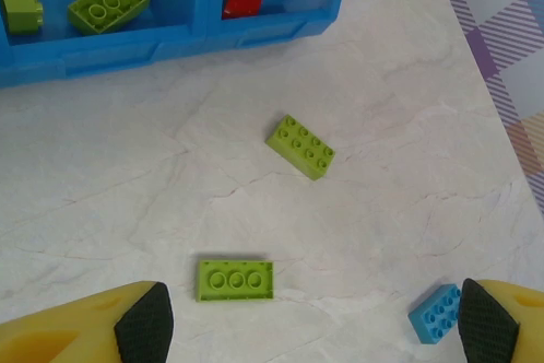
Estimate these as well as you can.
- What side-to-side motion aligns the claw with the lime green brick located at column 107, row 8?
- 17.1 centimeters to the left
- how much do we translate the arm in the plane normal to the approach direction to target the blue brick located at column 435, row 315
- 12.3 centimeters to the right / 26.8 centimeters down
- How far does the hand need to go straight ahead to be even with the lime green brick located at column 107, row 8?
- 30.1 centimeters
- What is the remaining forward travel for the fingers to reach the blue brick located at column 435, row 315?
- 23.6 centimeters
